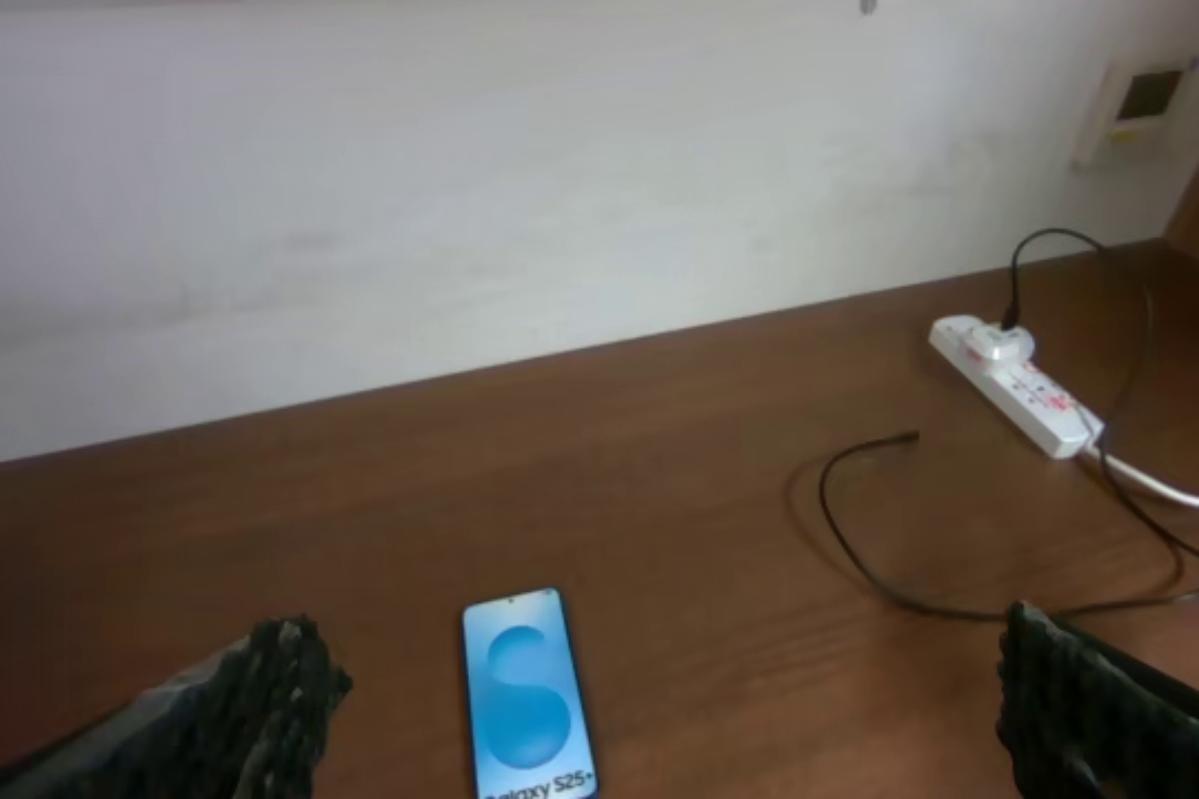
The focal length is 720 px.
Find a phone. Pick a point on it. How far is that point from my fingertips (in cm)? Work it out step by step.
Where the fingertips would meet: at (664, 655), depth ~ 9.5 cm
Phone: at (525, 695), depth ~ 48.9 cm
Forward = object depth - fingertip depth = 48.9 - 9.5 = 39.4 cm
Right of the fingertips ~ -9.9 cm
Down from the fingertips ~ 16.7 cm
Distance = sqrt(forward**2 + right**2 + down**2) = sqrt(39.4**2 + (-9.9)**2 + 16.7**2) = 43.9 cm
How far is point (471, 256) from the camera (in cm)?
67.7
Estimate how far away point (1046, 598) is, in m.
0.568
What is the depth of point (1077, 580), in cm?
58.2
